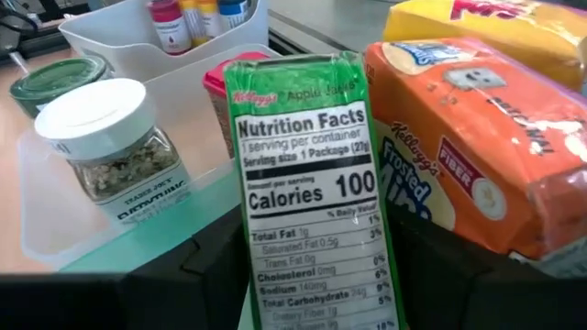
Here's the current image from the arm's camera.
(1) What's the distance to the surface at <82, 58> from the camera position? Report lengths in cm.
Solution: 16.3 centimetres.
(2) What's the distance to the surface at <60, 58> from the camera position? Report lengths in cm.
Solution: 45.3 centimetres.
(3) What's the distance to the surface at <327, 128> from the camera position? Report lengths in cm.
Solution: 7.7 centimetres.
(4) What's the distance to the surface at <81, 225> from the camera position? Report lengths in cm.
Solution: 21.5 centimetres.
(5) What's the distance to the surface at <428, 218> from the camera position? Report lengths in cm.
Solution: 8.8 centimetres.
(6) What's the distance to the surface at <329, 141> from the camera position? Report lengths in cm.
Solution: 7.7 centimetres.
